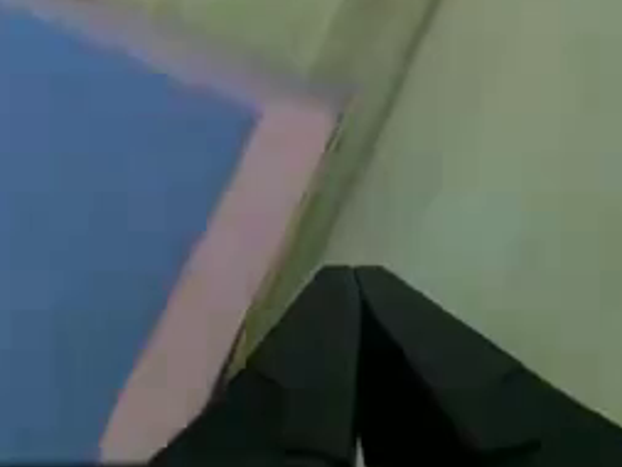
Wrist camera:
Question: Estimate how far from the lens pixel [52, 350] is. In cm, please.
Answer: Pixel [52, 350] sits about 16.3 centimeters away.

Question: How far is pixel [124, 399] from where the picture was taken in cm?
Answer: About 16.0 centimeters from the camera.

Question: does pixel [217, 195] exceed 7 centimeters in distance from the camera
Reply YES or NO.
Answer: YES.

